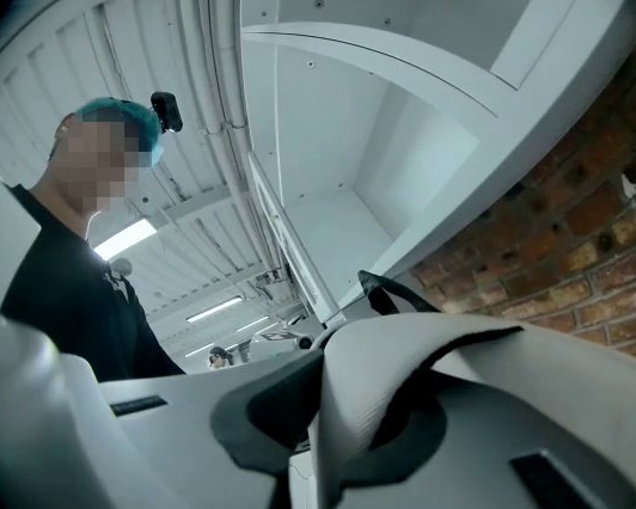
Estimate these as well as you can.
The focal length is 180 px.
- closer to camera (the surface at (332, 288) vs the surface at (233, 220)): The surface at (332, 288)
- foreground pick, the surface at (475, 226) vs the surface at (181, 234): The surface at (475, 226)
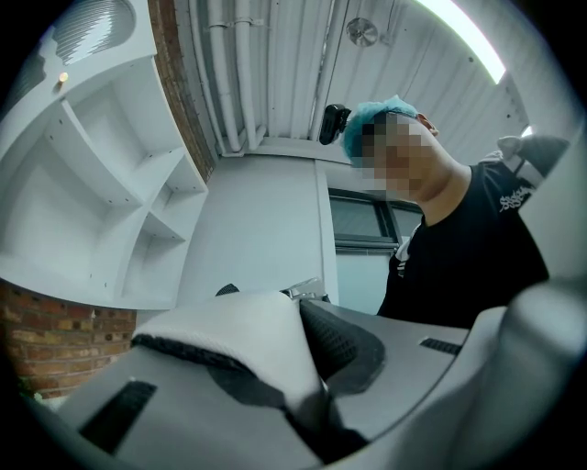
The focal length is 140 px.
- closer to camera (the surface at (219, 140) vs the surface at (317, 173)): The surface at (219, 140)
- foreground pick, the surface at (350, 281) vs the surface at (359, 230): The surface at (350, 281)
